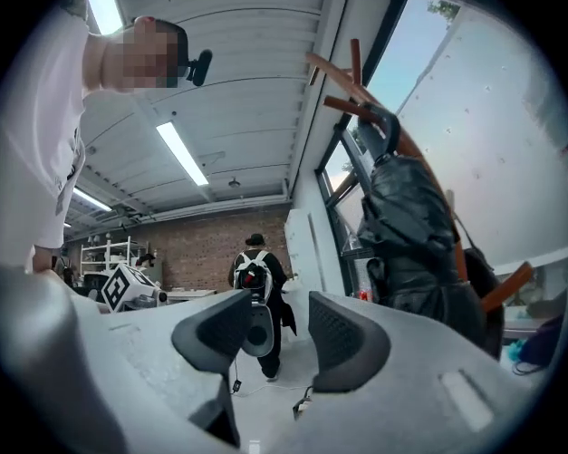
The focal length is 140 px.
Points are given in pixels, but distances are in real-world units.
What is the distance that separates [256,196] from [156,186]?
2.280 meters

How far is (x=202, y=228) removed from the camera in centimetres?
293.8

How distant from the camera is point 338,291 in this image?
5.803 feet

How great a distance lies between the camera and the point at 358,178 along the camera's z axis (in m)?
1.254

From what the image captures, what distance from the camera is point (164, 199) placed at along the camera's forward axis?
8.601 ft

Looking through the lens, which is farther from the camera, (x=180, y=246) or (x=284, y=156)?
(x=180, y=246)

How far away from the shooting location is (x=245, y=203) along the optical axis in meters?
2.896

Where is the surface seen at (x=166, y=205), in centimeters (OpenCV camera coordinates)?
(-301.8, -55.4, 285.3)

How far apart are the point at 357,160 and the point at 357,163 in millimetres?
34

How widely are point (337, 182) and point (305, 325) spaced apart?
204.9cm

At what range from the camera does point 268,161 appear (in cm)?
232.0

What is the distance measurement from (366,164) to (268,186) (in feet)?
7.408

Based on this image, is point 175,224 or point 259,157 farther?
point 175,224

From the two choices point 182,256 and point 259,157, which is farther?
point 182,256

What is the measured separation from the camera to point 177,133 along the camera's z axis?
1046 millimetres

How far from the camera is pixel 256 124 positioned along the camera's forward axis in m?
1.556

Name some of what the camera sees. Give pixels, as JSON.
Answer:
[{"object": "umbrella", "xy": [412, 232]}]

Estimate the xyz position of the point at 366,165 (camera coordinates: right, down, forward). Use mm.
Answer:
(826, -614, 1190)
